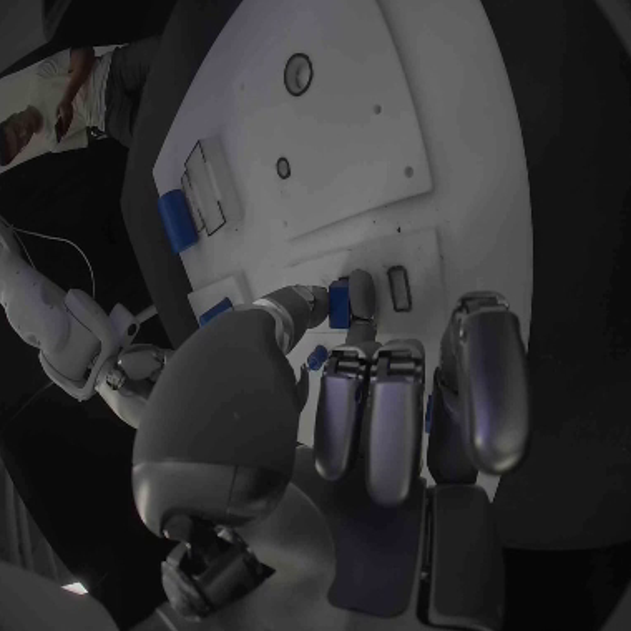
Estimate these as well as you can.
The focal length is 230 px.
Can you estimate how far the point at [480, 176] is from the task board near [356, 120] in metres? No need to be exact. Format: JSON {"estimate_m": 0.07}
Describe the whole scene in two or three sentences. A robot hand with grey and dark metallic fingers reaches over a pale table holding white boards with dark-outlined holes and several blue pieces. Another robot arm comes in from the left. A person in a light top is partly visible in the upper left corner, against a dark background.
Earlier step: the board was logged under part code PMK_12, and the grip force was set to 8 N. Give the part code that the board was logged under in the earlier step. The board was logged under part code PMK_12.
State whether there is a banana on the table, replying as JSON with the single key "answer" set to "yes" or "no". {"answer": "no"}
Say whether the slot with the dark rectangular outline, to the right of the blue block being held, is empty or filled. Empty
